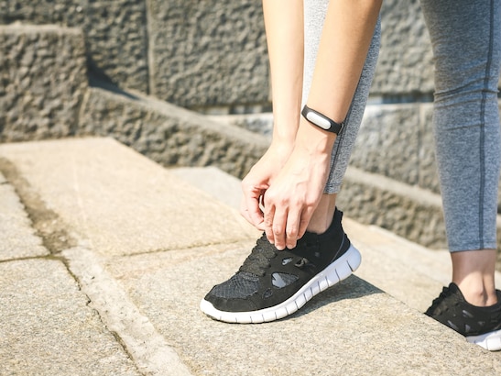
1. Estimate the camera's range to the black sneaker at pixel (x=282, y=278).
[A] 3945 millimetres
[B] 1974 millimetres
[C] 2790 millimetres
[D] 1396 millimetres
D
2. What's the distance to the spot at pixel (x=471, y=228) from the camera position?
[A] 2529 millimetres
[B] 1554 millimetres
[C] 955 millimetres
B
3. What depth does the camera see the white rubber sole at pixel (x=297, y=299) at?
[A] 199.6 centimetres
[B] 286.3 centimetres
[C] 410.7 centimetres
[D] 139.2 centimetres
D
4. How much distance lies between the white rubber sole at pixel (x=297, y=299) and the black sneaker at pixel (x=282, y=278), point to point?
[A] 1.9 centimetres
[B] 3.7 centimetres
B
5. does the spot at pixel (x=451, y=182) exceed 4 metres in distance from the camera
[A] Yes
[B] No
B
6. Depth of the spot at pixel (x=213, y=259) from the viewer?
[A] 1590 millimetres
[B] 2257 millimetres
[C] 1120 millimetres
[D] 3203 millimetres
A
